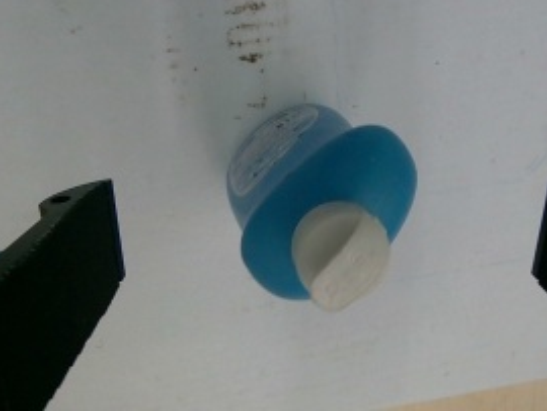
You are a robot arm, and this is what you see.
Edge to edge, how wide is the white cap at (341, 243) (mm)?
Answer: 32
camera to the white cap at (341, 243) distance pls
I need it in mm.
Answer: 137
